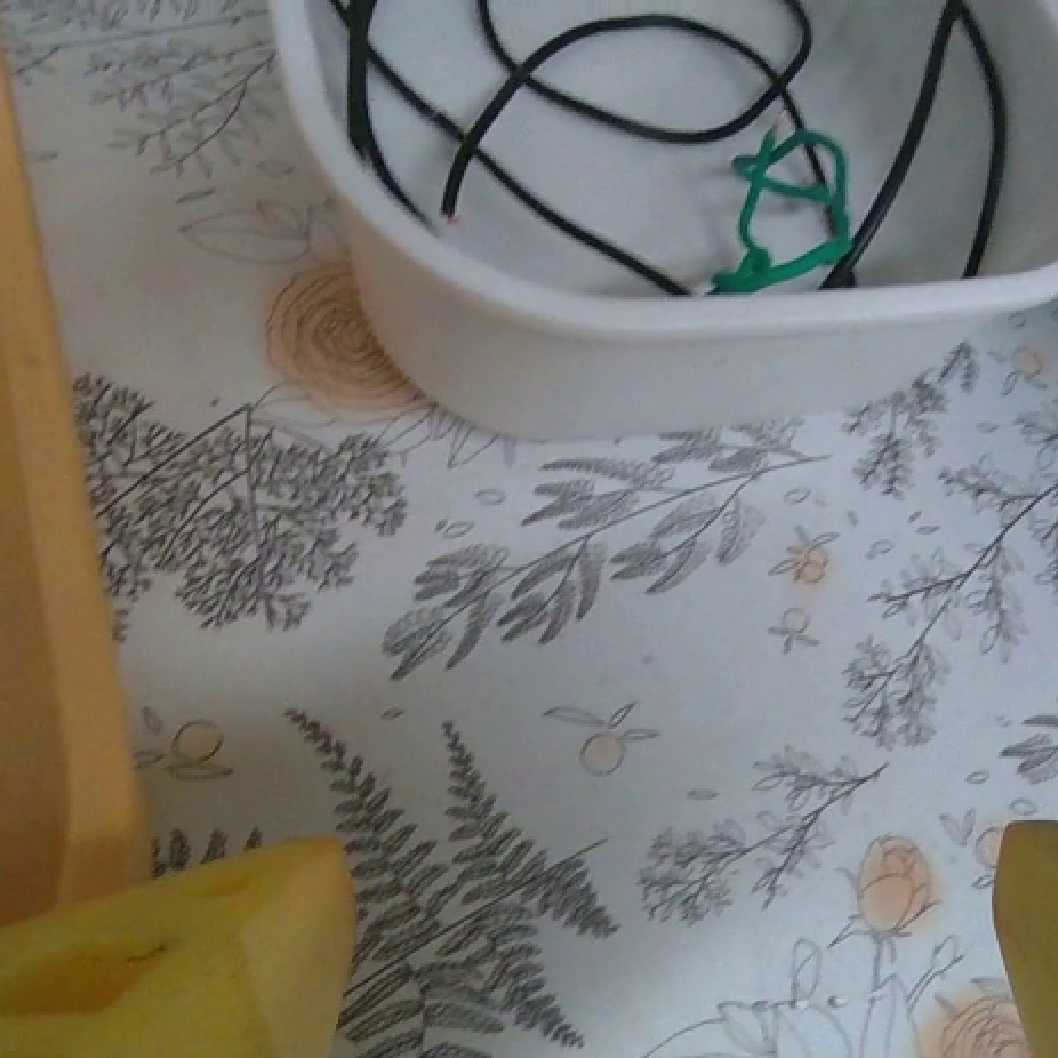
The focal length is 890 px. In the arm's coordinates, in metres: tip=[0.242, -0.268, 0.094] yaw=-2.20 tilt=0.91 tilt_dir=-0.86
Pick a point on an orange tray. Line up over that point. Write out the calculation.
Orange tray: at (33, 823)
Spot straight below the gripper: (554, 907)
Gap right in the picture ≈ -0.085 m
Gap up in the picture ≈ 0.012 m
Picture right, in the arm's axes = (cos(yaw), sin(yaw)) = (cos(-2.20), sin(-2.20)) = (-0.589, -0.808)
Picture up, in the arm's axes = (-sin(yaw), cos(yaw)) = (0.808, -0.589)
Move = gap right × picture right + gap up × picture up = -0.085 × (-0.589, -0.808) + 0.012 × (0.808, -0.589) = (0.060, 0.062) m
Goal = tip + move = (0.242, -0.268) + (0.060, 0.062) = (0.302, -0.206) m
Length of the move = √(0.060² + 0.062²) = 0.086 m
Lined up before moving (within 0.02 m)? 0.086 ≥ 0.02, so no
